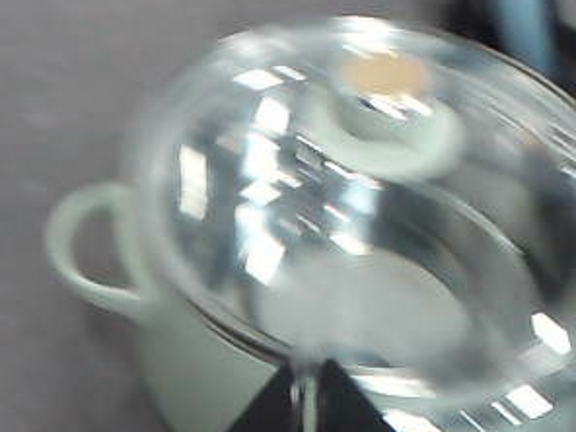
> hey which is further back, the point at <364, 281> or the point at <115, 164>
The point at <115, 164> is the more distant one.
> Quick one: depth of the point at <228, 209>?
Around 480 millimeters.
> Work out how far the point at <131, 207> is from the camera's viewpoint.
411 millimeters from the camera.
